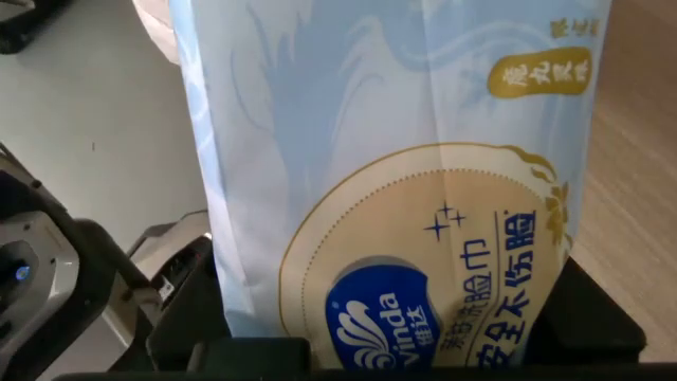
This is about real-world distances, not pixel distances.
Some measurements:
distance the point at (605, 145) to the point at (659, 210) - 0.065 metres.
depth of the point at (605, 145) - 0.298 metres.
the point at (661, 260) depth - 0.269 metres.
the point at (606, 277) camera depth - 0.274 metres.
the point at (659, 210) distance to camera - 0.277 metres.
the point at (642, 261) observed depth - 0.271 metres.
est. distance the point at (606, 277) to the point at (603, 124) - 0.133 metres.
